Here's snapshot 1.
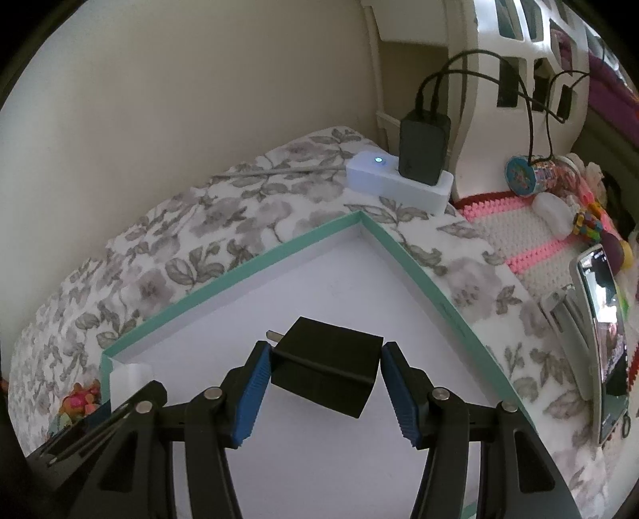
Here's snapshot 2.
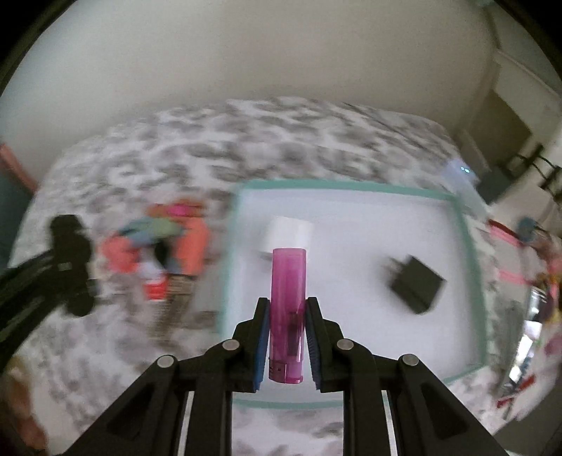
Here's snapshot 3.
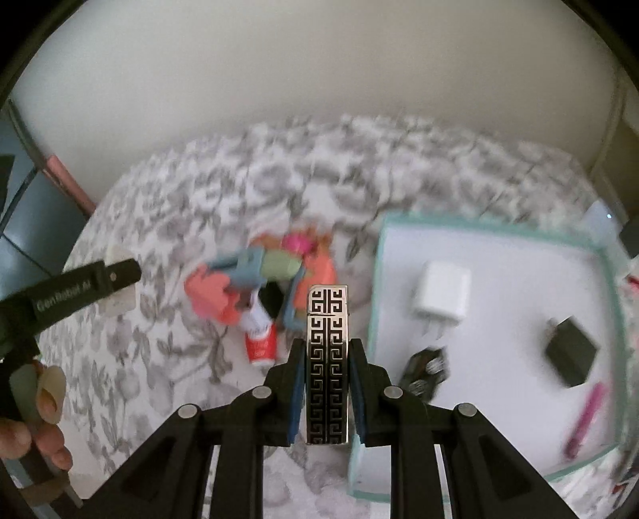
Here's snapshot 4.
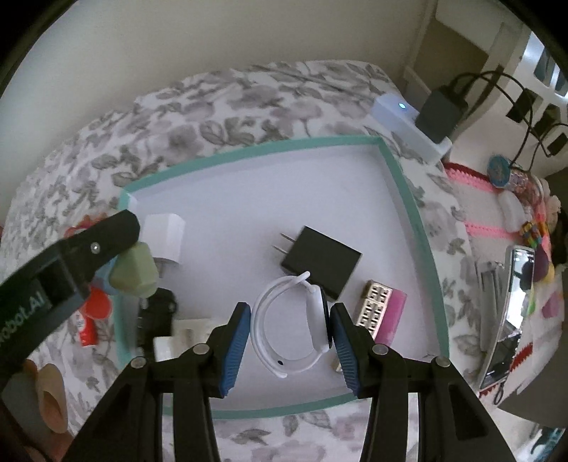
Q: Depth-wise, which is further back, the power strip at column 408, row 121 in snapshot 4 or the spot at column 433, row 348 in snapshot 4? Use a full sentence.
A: Comparing how far the power strip at column 408, row 121 in snapshot 4 and the spot at column 433, row 348 in snapshot 4 are from the camera, the farther is the power strip at column 408, row 121 in snapshot 4.
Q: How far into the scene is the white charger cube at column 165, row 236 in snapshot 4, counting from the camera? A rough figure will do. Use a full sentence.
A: Measured from the camera, the white charger cube at column 165, row 236 in snapshot 4 is 17 centimetres away.
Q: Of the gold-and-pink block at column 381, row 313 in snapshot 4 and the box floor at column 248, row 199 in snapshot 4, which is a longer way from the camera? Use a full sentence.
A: From the camera's viewpoint, the farther of the gold-and-pink block at column 381, row 313 in snapshot 4 and the box floor at column 248, row 199 in snapshot 4 is the box floor.
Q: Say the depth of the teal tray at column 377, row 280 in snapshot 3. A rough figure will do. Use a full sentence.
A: Relative to the camera, the teal tray at column 377, row 280 in snapshot 3 sits at a depth of 19 centimetres.
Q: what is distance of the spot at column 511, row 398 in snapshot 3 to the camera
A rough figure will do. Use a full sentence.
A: The spot at column 511, row 398 in snapshot 3 sits 14 centimetres from the camera.
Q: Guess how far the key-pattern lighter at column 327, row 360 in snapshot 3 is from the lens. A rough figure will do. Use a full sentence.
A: The range from the camera to the key-pattern lighter at column 327, row 360 in snapshot 3 is 10 centimetres.
